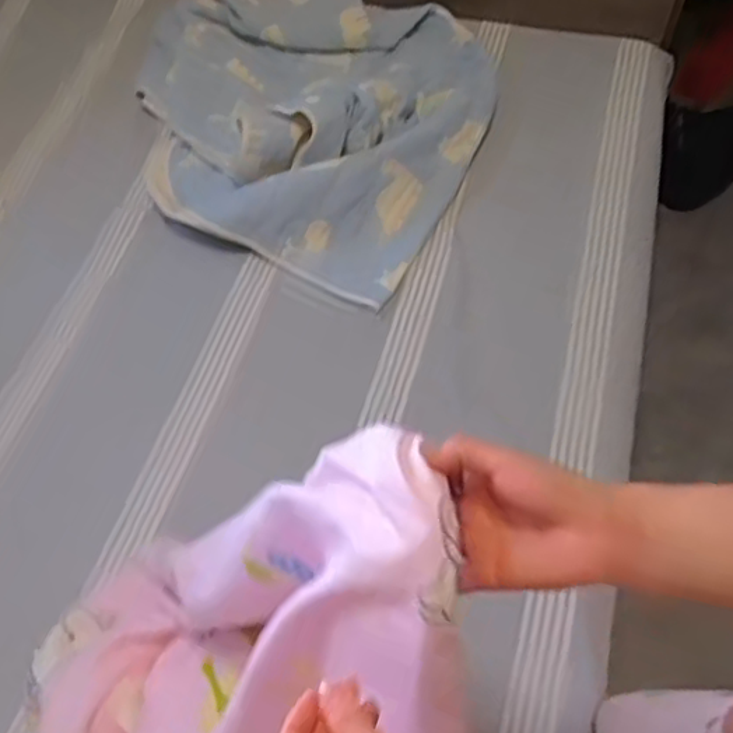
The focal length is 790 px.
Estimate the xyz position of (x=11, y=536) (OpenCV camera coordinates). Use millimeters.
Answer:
(-555, 266, 1214)

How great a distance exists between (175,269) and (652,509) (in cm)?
91.0

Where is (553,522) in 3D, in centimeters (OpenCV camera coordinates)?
(9.8, 8.2, 43.8)

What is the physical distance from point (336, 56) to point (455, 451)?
104.4cm

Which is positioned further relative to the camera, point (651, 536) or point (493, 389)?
point (493, 389)

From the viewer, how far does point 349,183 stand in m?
1.108

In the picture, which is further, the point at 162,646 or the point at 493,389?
the point at 493,389

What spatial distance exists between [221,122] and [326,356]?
42.2cm

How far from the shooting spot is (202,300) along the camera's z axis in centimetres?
121.2

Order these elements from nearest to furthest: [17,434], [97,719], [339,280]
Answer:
[97,719]
[339,280]
[17,434]

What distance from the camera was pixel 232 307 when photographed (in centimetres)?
121.0

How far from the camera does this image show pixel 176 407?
4.149ft

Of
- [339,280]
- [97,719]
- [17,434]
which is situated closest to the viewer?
[97,719]

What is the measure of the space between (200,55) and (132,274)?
42.7 centimetres

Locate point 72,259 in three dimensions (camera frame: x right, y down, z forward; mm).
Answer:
(-461, -167, 1193)

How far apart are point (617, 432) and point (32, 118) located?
1.030 meters

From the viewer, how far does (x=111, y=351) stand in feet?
4.050

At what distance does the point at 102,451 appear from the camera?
4.115 ft

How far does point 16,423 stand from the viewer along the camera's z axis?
1.226 meters

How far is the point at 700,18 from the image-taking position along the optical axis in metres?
1.353

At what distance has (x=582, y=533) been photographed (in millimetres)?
430

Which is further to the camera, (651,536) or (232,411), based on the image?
(232,411)

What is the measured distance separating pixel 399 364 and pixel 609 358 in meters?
0.305
